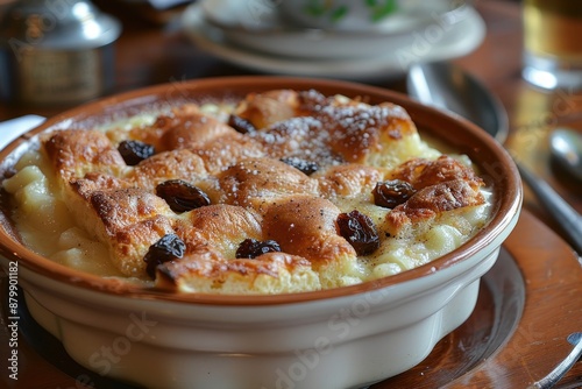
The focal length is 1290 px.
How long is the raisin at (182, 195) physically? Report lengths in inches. about 0.7 inches
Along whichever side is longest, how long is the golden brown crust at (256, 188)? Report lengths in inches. about 5.6 inches
